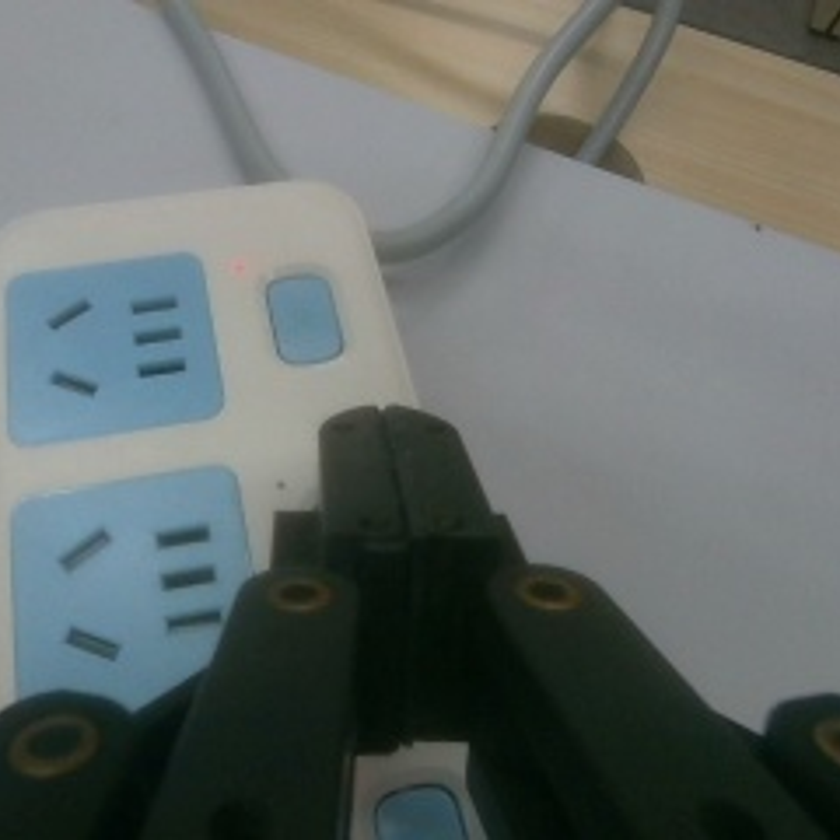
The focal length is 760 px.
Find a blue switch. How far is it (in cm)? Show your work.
Pixel: (302, 302)
Opposite edges: (275, 325), (337, 313)
Span in pixels = sqrt((337 - 275)^2 + (325 - 313)^2) = 63 px
Real span ≈ 1.1 cm
Depth = focal length * real span / span in pixels = 760 * 1.1 / 63 = 13.3 cm
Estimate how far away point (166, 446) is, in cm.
12.0
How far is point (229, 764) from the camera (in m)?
0.051
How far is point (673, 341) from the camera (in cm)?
16.8
